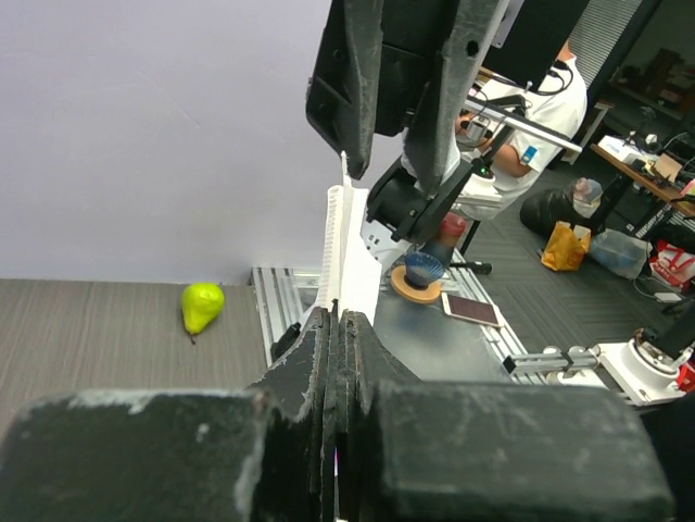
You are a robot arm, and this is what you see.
Between the spot at pixel <652, 299> and the spot at pixel <13, 334>, which is further from where the shot was taken?
A) the spot at pixel <13, 334>
B) the spot at pixel <652, 299>
B
Between the spot at pixel <211, 211> and the spot at pixel <671, 261>, which is further from where the shot was taken?
A) the spot at pixel <671, 261>
B) the spot at pixel <211, 211>
A
Between the spot at pixel <631, 158> and the spot at pixel <232, 145>, which is further from where the shot was taken?
A) the spot at pixel <232, 145>
B) the spot at pixel <631, 158>
B
What depth does the camera see the spot at pixel <230, 54> at?
A) 1079 millimetres
B) 637 millimetres
B
How far off is the spot at pixel <13, 334> from the spot at pixel <230, 54>?
A) 543 millimetres
B) 1078 millimetres
C) 4239 millimetres
D) 2137 millimetres
A
